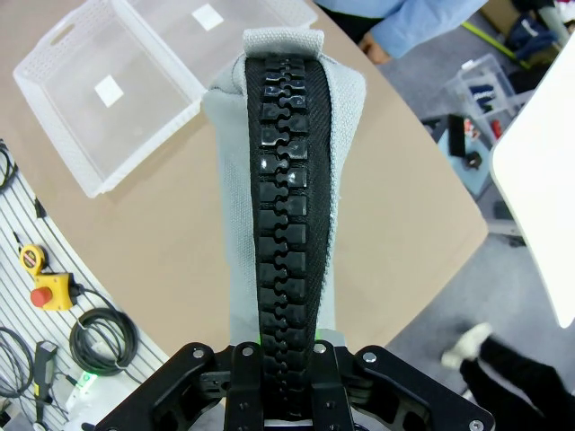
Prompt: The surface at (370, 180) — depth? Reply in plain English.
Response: The surface at (370, 180) sits about 529 mm away.

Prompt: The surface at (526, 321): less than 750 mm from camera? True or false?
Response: False.

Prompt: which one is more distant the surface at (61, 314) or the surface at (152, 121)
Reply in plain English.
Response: The surface at (61, 314).

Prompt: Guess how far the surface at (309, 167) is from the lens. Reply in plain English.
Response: 82 mm or so.

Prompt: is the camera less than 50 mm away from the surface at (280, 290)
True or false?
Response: False.

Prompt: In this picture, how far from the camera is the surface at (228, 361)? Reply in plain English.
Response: 104 mm from the camera.

